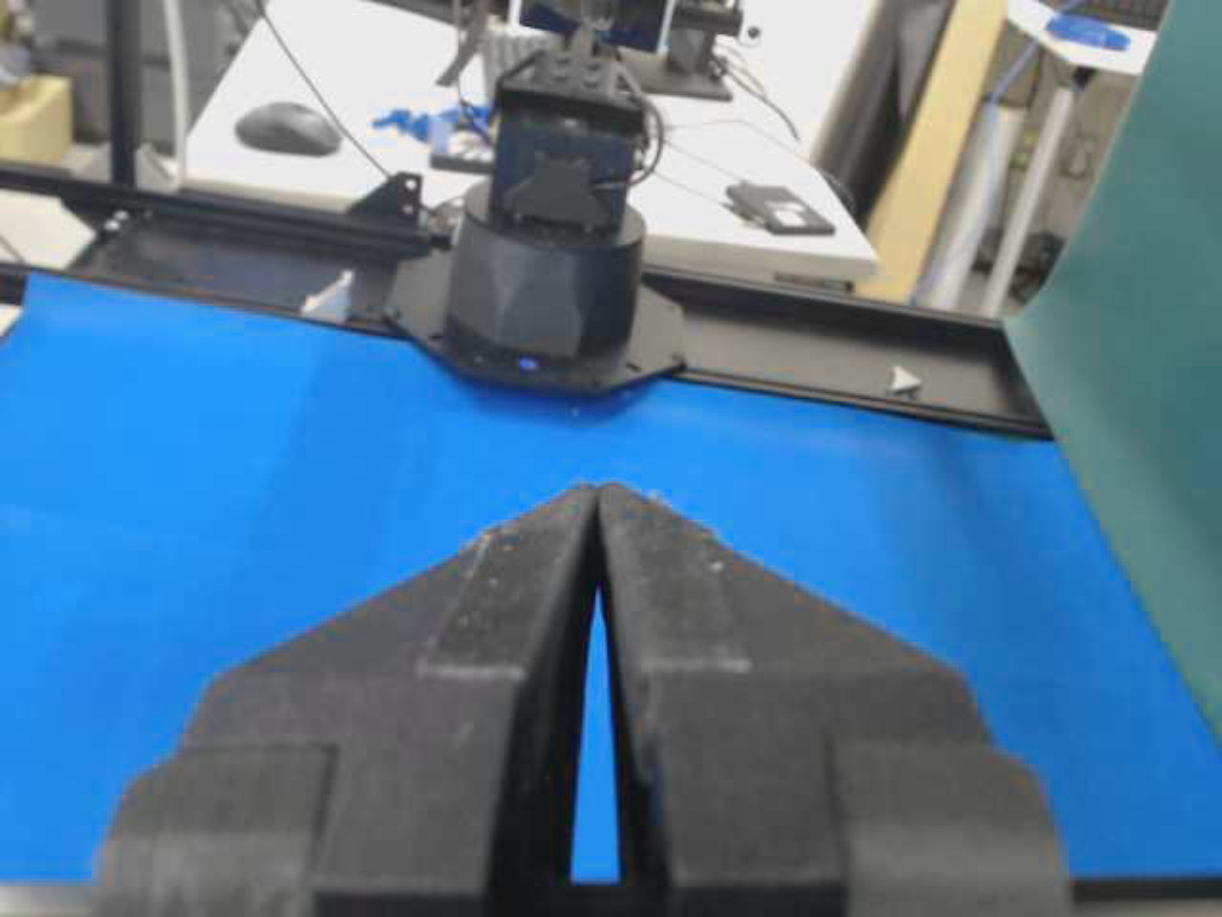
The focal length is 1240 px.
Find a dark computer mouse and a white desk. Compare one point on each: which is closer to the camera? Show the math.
Dark computer mouse: at (289, 128), depth ≈ 113.1 cm
White desk: at (384, 86), depth ≈ 130.2 cm
Depths: 113.1 < 130.2
Closer: dark computer mouse
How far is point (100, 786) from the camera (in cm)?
47.1
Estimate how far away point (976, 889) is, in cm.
7.8
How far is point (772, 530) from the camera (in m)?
0.693
